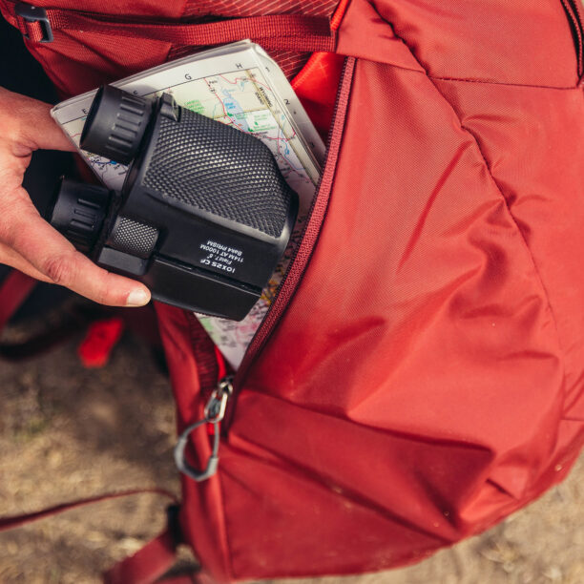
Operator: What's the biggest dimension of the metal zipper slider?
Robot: about 6.7cm
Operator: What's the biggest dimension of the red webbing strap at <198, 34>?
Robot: about 15.9cm
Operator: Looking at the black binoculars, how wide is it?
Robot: about 12.3cm
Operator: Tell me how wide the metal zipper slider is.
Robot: about 2.0cm
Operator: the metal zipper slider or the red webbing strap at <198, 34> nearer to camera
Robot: the red webbing strap
